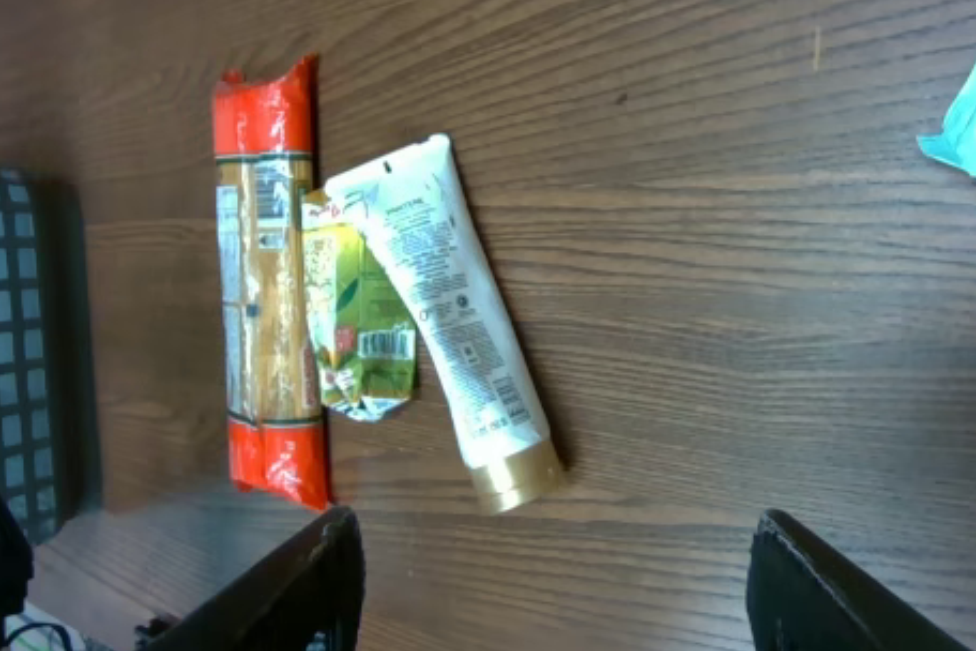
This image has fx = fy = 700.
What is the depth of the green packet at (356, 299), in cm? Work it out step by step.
Actual span ≈ 11.8 cm
Edges: (343, 223), (377, 417)
Span in the image = √((377 − 343)² + (417 − 223)²) = 197 px
Distance from the camera = focal length × actual span ÷ span in the image = 700 × 11.8 ÷ 197 = 41.9 cm
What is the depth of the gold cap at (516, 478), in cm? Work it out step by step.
Actual span ≈ 4.5 cm
Edges: (477, 495), (558, 462)
Span in the image = √((558 − 477)² + (495 − 462)²) = 87 px
Distance from the camera = focal length × actual span ÷ span in the image = 700 × 4.5 ÷ 87 = 36.2 cm
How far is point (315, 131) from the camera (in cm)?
47.4
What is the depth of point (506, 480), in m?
0.347
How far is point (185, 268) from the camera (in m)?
0.570
